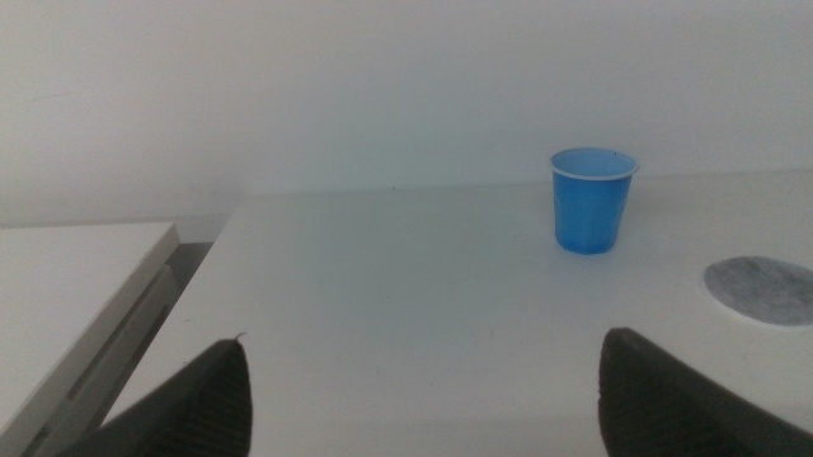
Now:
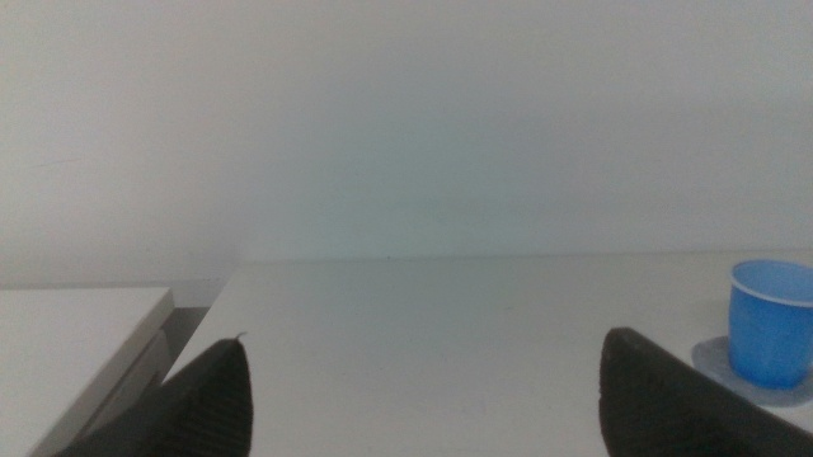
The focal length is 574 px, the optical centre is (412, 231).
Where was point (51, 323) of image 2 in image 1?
[55, 259]
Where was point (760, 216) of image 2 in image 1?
[778, 135]
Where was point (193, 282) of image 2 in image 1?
[197, 217]
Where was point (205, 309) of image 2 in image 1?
[209, 244]
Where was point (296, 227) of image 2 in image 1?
[298, 159]
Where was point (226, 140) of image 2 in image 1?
[221, 68]
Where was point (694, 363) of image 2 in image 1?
[707, 284]
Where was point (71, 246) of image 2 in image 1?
[71, 184]
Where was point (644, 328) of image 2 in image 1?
[656, 251]
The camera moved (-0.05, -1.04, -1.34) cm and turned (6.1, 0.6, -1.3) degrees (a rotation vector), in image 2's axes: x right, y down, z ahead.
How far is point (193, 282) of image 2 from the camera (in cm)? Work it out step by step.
Match in image 1: (197, 217)
Lens distortion: small
Corrected for the turn = (197, 217) rotated by (-6.1, -0.6, 1.3) degrees = (189, 273)
Shift in y = 273 - 282 = -9 px, too small to triangulate
Estimated depth: about 67.9 cm
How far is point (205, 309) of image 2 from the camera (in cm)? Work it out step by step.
Match in image 1: (209, 244)
Lens distortion: small
Corrected for the turn = (209, 244) rotated by (-6.1, -0.6, 1.3) degrees = (200, 301)
Shift in y = 301 - 309 = -8 px, too small to triangulate
Estimated depth: about 67.5 cm
